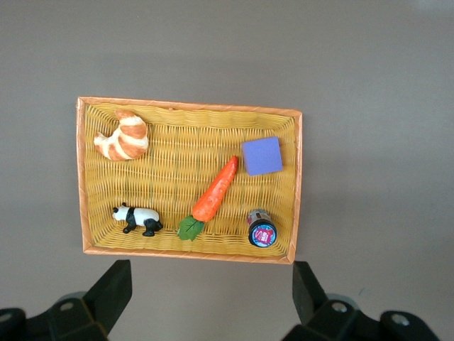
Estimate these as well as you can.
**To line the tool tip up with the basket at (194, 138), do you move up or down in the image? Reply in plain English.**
Nudge it up.

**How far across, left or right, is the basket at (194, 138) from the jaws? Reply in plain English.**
2.3 inches to the left to line up with the basket at (194, 138).

